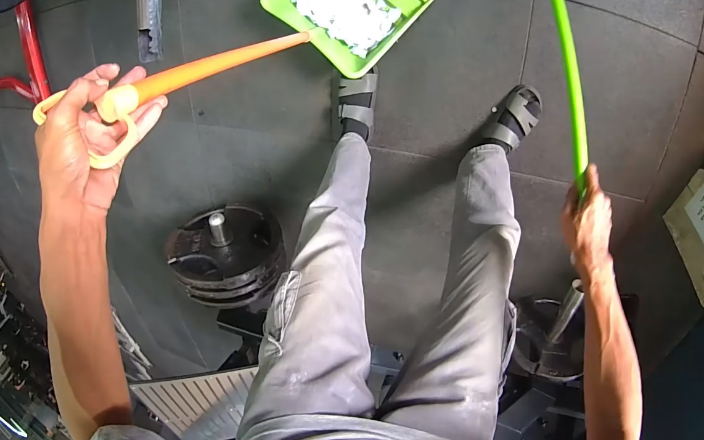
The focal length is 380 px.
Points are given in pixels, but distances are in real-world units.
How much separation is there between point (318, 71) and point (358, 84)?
133 millimetres

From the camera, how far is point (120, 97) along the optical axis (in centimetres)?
25.9

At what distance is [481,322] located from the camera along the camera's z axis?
1.703ft

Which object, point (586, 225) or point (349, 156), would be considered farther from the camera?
point (349, 156)

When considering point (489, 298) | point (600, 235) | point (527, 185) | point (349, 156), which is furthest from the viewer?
point (527, 185)

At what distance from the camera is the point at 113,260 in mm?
2051

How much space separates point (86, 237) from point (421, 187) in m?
0.982

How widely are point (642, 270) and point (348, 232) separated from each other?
1086 millimetres

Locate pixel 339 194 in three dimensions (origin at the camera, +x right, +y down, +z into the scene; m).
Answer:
(-0.025, -0.051, 0.775)

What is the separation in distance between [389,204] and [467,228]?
49.8cm

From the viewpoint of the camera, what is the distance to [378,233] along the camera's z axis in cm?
126.8

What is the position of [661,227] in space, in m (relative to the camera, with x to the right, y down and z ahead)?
(1.010, 0.044, 0.939)

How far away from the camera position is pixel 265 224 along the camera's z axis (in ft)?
3.955

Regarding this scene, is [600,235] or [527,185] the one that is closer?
[600,235]

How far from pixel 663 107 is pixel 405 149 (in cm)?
77.0

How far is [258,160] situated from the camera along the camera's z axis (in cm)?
123.7

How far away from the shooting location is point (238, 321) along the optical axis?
4.365 feet

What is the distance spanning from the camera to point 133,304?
7.745 feet

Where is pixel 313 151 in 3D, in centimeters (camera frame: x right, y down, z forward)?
(-11.8, -20.9, 114.9)

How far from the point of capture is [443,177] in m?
1.081

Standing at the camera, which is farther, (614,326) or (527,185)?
(527,185)

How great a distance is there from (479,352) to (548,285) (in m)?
0.730

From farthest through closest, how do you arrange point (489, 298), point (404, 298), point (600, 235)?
point (404, 298) > point (489, 298) > point (600, 235)
